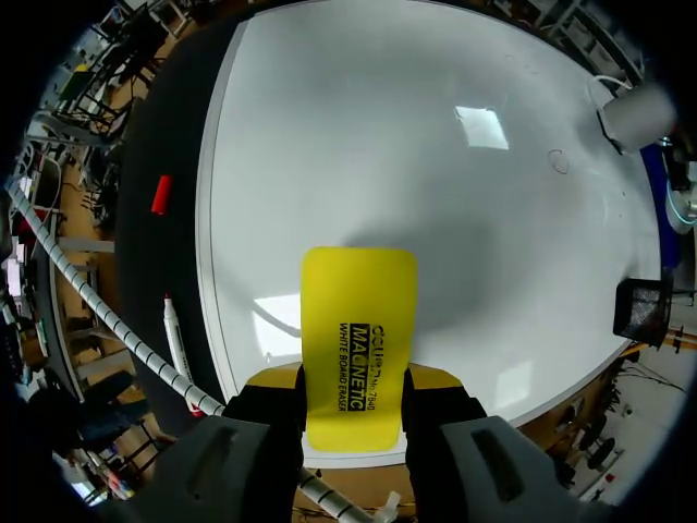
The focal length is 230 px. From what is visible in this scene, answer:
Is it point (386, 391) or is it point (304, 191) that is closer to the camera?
point (386, 391)

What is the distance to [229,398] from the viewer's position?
16.0cm

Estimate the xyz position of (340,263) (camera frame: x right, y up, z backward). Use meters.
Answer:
(-0.005, 0.001, -0.088)

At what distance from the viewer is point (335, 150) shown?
15.5 cm

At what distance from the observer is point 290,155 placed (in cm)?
15.6

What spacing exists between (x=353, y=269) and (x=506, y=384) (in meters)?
0.186

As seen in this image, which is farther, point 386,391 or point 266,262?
point 266,262

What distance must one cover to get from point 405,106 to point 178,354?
0.982 ft

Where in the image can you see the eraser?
(359,317)

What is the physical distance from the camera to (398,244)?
0.155 m

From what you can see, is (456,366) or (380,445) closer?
(380,445)

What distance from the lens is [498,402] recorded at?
6.08 inches

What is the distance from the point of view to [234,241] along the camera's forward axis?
15.7cm

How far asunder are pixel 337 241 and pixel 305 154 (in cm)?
7.2

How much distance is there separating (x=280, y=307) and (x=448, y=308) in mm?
121

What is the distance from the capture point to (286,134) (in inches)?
6.14

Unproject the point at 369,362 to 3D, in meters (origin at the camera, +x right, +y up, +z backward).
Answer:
(0.006, -0.039, -0.088)

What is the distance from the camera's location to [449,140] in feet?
0.503
